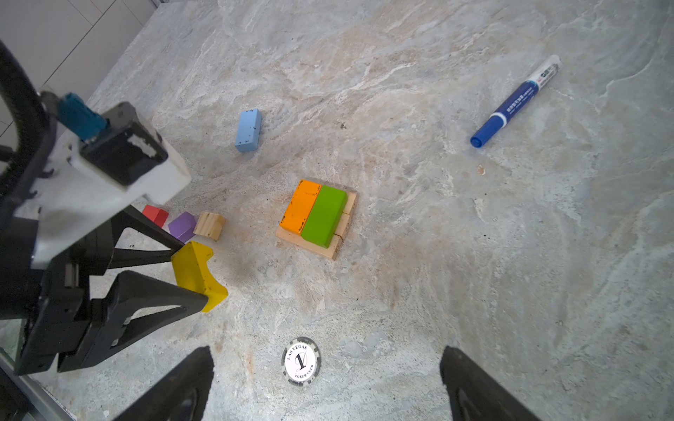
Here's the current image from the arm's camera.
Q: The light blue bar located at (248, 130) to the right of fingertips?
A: no
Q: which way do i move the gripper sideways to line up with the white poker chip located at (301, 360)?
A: left
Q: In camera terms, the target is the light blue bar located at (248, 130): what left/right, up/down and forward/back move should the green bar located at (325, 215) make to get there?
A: left: 112 mm, up: 121 mm, forward: 93 mm
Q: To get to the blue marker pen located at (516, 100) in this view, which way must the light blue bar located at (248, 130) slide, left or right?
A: right
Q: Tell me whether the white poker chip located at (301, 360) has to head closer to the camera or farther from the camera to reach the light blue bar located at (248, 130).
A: farther
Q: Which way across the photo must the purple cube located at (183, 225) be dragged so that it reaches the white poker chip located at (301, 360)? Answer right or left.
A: right
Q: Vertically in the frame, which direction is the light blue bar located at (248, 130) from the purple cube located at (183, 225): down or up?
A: up
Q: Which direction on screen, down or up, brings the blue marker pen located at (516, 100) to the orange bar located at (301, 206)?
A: down
